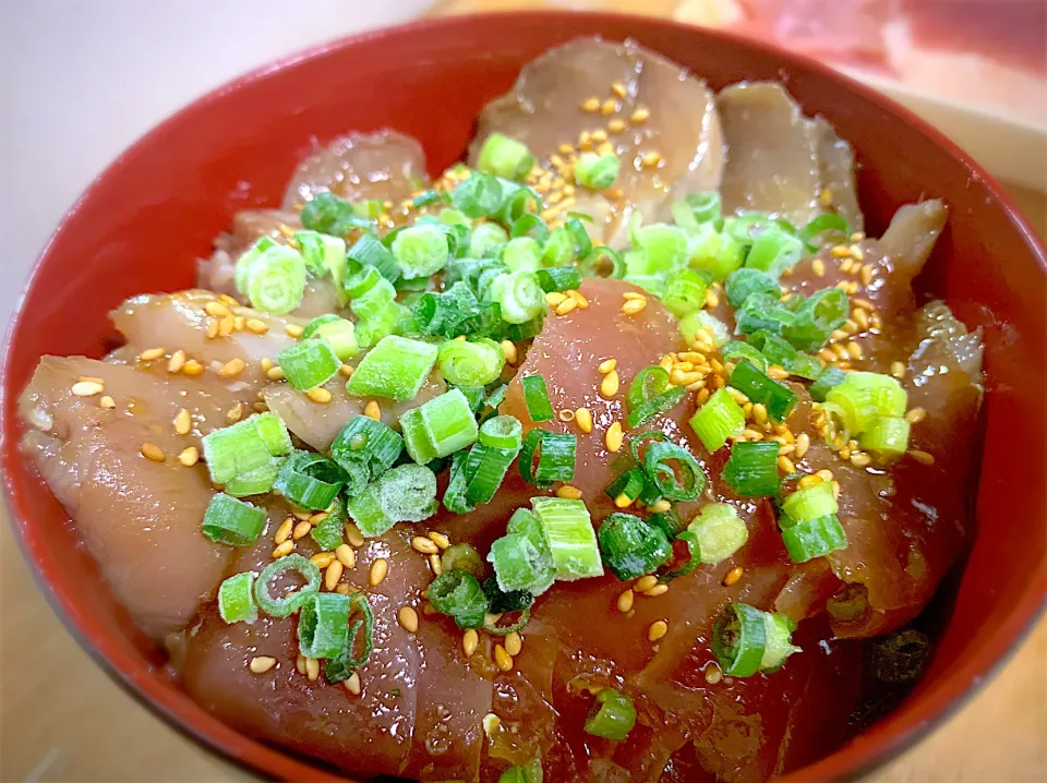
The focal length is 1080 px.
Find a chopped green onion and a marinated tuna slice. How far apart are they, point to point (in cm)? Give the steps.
Chopped green onion: at (394, 369), depth ~ 14.2 cm
Marinated tuna slice: at (130, 477), depth ~ 13.6 cm
Gap in the image plane ~ 3.5 cm
Depth gap = 14.2 - 13.6 = 0.6 cm
Distance = sqrt(gap in the image plane**2 + depth gap**2) = sqrt(3.5**2 + 0.6**2) = 3.6 cm
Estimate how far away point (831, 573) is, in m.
0.137
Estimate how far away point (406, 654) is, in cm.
13.2
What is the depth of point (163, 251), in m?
0.177
